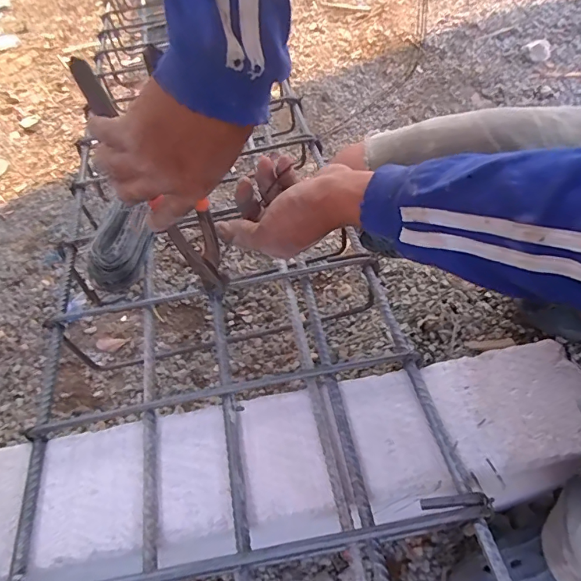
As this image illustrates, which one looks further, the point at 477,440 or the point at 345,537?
the point at 477,440

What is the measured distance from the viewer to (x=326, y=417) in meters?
0.36

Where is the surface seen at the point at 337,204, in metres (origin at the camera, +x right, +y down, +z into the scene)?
(0.038, -0.069, 0.354)

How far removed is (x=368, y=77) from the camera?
113.9 centimetres

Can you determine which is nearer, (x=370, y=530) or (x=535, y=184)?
(x=535, y=184)

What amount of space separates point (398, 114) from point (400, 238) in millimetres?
809

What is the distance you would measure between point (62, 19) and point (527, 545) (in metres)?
2.02

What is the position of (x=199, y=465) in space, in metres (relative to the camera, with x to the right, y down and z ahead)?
(-0.073, 0.140, 0.355)

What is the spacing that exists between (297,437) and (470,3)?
1.50 meters

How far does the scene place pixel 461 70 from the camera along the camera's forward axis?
111.5 cm

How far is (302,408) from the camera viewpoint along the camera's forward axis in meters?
0.38

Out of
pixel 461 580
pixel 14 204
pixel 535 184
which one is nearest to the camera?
pixel 535 184

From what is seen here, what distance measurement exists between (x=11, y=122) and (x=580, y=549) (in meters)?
1.40

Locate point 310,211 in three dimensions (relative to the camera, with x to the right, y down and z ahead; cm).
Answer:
(1.6, -6.4, 35.5)

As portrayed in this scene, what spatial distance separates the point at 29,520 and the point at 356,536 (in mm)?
241

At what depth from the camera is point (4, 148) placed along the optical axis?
1.06 meters

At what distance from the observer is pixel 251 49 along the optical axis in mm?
242

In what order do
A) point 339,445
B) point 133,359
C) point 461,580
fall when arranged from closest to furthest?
point 339,445 → point 461,580 → point 133,359

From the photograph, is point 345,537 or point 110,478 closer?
point 345,537

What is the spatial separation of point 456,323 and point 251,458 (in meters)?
0.42

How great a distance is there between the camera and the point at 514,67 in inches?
42.84

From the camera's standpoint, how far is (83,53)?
4.566 feet

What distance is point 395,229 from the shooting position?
1.059 feet
